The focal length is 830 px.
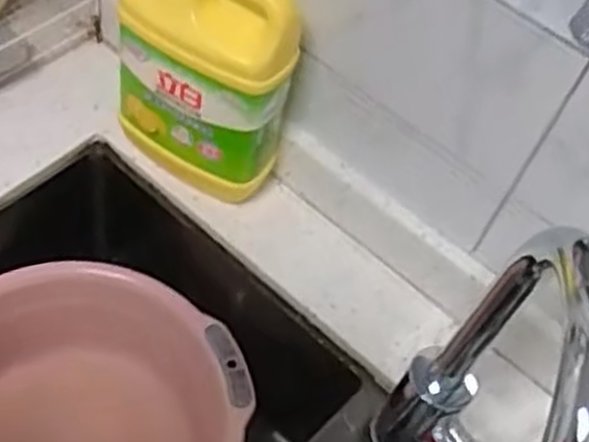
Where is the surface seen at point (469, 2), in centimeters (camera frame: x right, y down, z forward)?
(11.2, -14.2, 56.4)

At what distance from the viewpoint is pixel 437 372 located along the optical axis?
57.4 cm

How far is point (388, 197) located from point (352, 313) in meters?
0.10

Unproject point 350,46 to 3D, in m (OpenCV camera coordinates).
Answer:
(0.042, -0.136, 0.660)

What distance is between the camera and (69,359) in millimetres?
816

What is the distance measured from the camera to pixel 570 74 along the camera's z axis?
54.0 centimetres

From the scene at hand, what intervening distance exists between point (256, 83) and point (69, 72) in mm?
287

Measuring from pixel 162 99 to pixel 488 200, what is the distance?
27.4 centimetres

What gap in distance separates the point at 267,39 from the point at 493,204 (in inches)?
8.39

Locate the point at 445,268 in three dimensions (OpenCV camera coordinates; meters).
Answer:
(0.122, 0.040, 0.705)

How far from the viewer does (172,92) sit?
2.223ft

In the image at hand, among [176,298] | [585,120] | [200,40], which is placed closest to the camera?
[585,120]

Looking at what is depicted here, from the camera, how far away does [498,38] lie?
21.71 inches

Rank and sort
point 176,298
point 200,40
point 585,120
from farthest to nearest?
1. point 176,298
2. point 200,40
3. point 585,120

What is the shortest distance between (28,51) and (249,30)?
11.67 inches

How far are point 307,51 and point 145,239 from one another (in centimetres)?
34.9

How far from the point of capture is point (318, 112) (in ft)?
2.39

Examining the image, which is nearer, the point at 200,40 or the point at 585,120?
the point at 585,120

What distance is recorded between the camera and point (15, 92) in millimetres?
801

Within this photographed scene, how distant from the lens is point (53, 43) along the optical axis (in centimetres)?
82.6

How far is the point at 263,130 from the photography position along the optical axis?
2.250 feet
